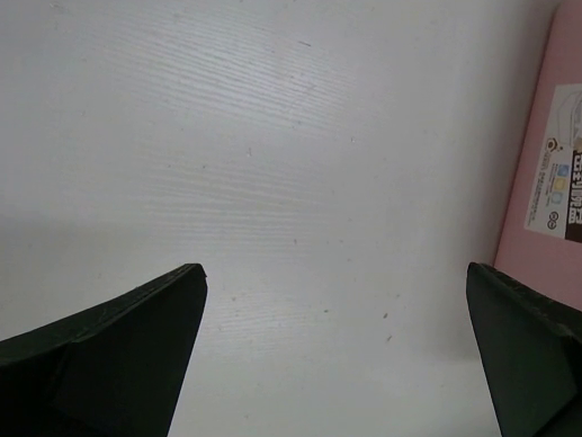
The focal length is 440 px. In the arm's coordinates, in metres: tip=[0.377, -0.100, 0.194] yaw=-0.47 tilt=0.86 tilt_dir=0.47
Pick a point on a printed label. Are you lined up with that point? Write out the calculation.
Printed label: at (578, 162)
Going straight down, the gripper lands at: (190, 201)
Error right in the image ≈ 0.339 m
Error up in the image ≈ 0.011 m
Image right, in the arm's axes = (cos(yaw), sin(yaw)) = (cos(-0.47), sin(-0.47)) = (0.892, -0.453)
Image up, in the arm's axes = (-sin(yaw), cos(yaw)) = (0.453, 0.892)
Move = error right × image right + error up × image up = 0.339 × (0.892, -0.453) + 0.011 × (0.453, 0.892) = (0.307, -0.144) m
Target = tip + move = (0.377, -0.100) + (0.307, -0.144) = (0.684, -0.244) m
Length of the move = √(0.307² + (-0.144)²) = 0.339 m
Lined up (within 0.02 m)? 0.339 ≥ 0.02, so no
